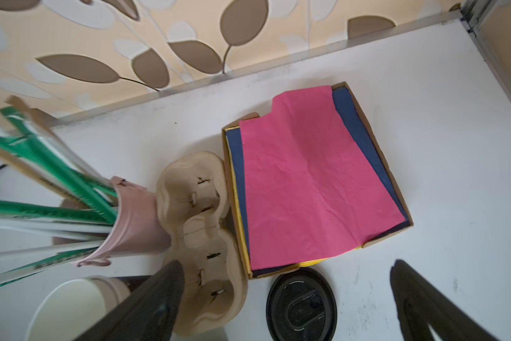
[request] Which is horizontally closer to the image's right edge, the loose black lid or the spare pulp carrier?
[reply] the loose black lid
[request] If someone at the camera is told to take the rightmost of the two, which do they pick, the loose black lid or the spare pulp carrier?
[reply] the loose black lid
